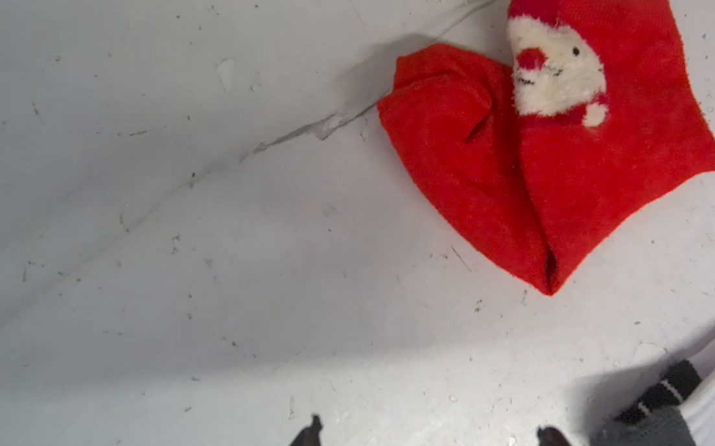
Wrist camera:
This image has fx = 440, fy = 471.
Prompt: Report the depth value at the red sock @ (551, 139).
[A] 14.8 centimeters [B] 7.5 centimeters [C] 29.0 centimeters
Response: [A] 14.8 centimeters

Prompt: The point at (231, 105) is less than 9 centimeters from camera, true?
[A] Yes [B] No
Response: [B] No

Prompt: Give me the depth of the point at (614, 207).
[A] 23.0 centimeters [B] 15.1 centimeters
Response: [B] 15.1 centimeters

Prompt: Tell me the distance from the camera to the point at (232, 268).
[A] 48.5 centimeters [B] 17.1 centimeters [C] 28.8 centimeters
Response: [B] 17.1 centimeters

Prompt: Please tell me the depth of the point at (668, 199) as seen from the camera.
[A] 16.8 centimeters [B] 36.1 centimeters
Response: [A] 16.8 centimeters

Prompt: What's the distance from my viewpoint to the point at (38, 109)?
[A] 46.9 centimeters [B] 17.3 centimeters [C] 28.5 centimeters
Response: [B] 17.3 centimeters

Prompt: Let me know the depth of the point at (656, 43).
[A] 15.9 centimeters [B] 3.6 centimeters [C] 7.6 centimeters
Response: [A] 15.9 centimeters

